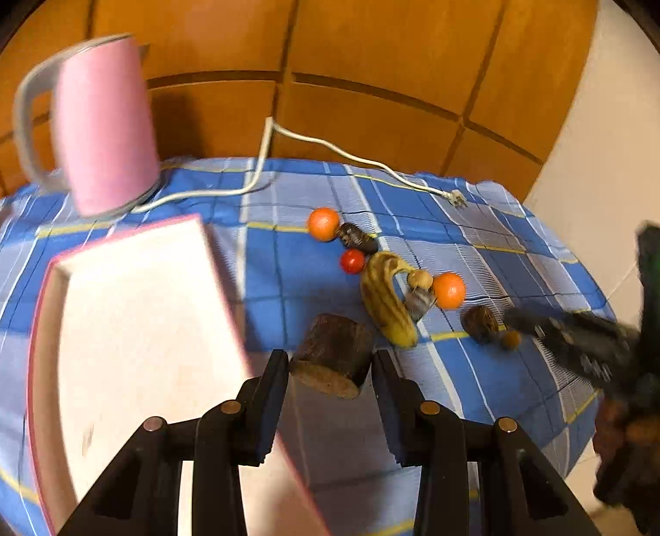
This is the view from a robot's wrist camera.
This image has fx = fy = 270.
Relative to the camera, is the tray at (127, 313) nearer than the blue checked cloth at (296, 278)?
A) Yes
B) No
A) Yes
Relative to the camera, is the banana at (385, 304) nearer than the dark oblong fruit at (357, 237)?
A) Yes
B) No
A) Yes
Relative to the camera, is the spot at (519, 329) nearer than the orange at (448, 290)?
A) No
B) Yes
B) Yes
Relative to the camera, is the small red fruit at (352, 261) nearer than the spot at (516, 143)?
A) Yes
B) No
A) Yes
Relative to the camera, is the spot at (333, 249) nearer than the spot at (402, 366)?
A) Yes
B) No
B) No
